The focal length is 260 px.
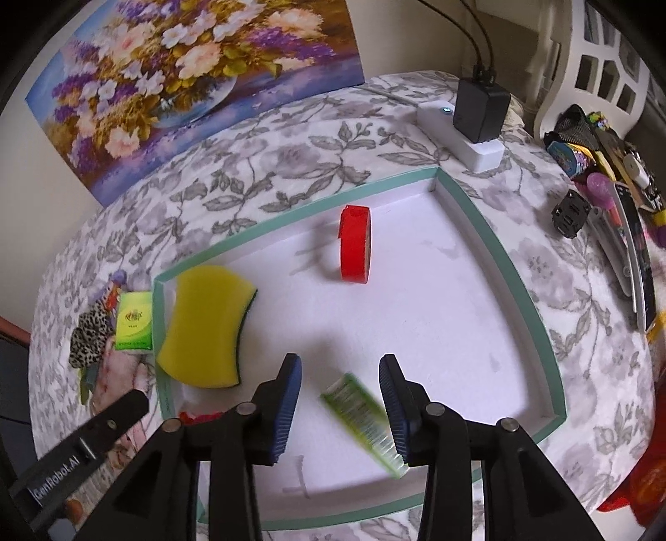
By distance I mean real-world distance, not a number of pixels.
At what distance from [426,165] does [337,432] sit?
265 millimetres

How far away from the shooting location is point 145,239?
280 millimetres

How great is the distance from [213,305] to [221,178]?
0.655ft

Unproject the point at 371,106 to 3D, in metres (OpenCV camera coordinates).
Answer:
(0.049, -0.268, 0.294)

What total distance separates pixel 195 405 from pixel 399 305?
0.19m

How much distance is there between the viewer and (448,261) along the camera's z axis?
0.19 metres

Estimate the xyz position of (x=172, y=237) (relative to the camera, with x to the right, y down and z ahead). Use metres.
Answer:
(-0.205, -0.069, 0.266)

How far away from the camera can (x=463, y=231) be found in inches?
7.76

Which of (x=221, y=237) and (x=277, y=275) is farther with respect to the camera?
(x=221, y=237)

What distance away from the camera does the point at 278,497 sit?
0.484ft

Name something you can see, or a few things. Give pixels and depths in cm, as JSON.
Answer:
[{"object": "tray", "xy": [508, 270], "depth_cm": 16.0}]

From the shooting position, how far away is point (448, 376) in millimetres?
162

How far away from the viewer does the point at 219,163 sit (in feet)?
0.99

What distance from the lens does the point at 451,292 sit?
0.602ft

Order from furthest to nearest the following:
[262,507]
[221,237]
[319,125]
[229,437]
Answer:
[319,125] > [221,237] > [262,507] > [229,437]

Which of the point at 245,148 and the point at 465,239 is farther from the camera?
the point at 245,148

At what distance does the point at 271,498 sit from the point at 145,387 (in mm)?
166

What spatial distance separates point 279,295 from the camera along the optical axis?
0.21 meters
